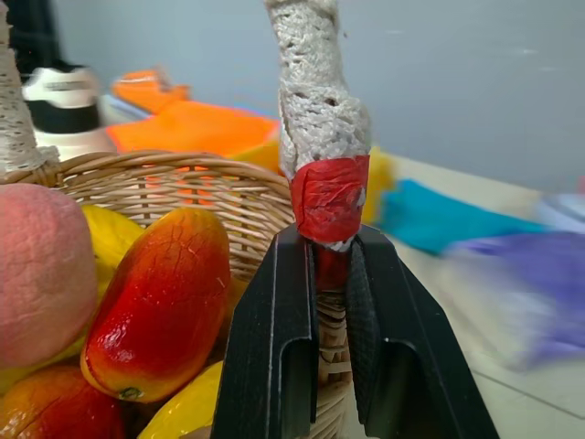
**Question:** The red-blushed mango at pixel column 160, row 303: how much farther than the red wrapping at pixel column 329, row 198 in inches?
**Answer:** About 1.9 inches.

**Question:** the depth at pixel column 475, row 248 in inches?
**Answer:** About 10.4 inches.

**Question:** Estimate the distance between the camera and pixel column 41, row 241. Give it in inches.
**Answer:** About 4.7 inches.

**Question:** Taking depth into account, what's the distance between pixel column 41, row 241 and the red wrapping at pixel column 329, row 198 in inches?
**Answer:** About 4.0 inches.

